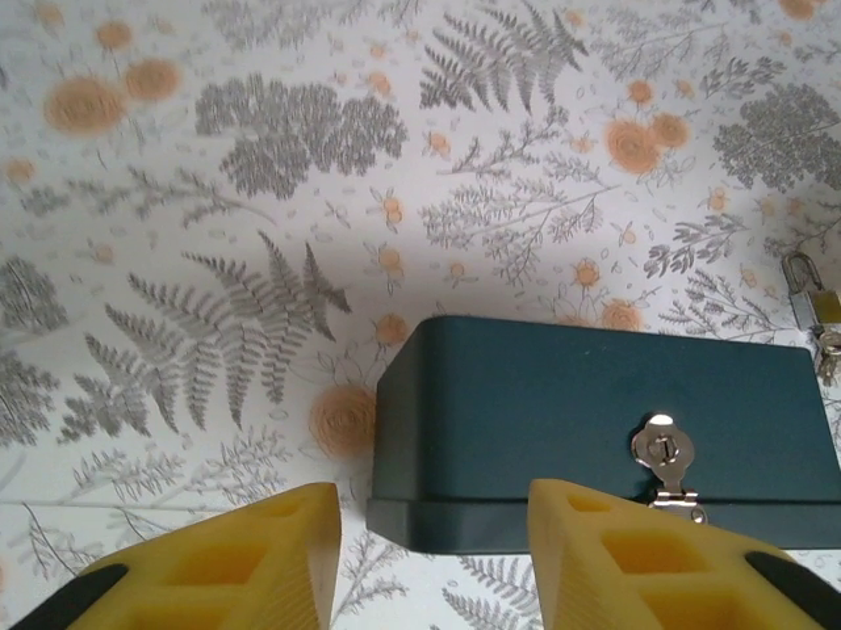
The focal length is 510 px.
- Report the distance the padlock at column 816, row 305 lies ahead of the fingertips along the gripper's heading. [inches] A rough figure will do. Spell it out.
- Eleven inches.
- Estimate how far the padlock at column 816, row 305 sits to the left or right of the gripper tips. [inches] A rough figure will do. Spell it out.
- Eleven inches to the right.
